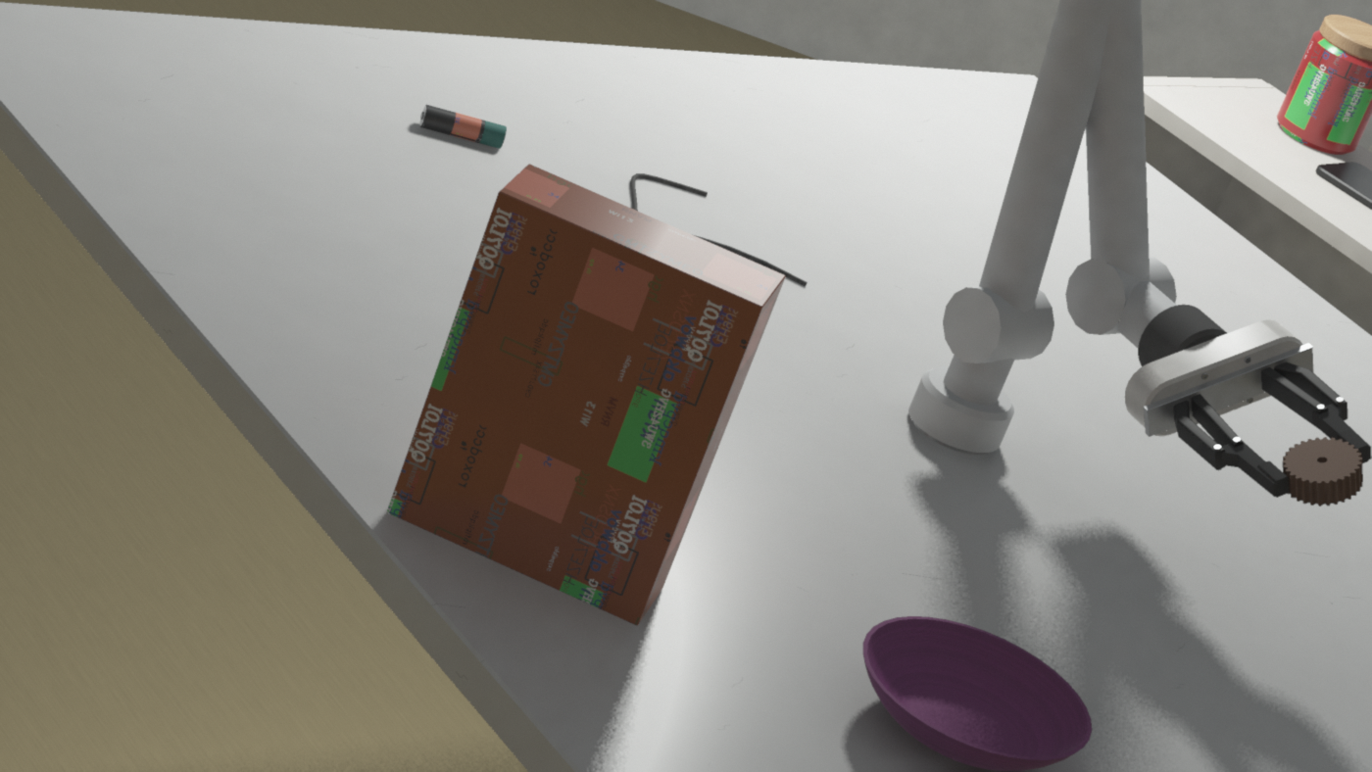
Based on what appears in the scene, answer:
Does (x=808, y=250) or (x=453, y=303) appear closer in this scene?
(x=453, y=303)

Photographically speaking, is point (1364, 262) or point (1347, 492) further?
point (1364, 262)

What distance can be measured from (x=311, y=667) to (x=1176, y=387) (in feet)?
3.92

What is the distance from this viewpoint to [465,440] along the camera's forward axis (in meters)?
2.07

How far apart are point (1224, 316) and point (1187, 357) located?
1.779ft

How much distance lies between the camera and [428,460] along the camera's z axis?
207.9 centimetres

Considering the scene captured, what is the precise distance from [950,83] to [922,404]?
771 mm

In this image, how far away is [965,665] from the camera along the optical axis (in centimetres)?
214.8

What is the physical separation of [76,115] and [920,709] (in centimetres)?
78.5

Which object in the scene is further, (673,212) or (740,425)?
(673,212)

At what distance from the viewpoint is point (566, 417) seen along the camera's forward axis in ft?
6.71

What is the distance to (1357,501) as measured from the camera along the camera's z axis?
103.66 inches

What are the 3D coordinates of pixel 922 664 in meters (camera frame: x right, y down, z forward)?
(0.147, 0.173, 2.136)

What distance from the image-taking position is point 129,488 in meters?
3.46

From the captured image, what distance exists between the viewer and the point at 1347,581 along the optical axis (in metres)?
2.50

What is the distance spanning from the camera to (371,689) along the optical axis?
3.28 meters

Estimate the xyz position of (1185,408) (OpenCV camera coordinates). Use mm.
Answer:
(339, 15, 2331)
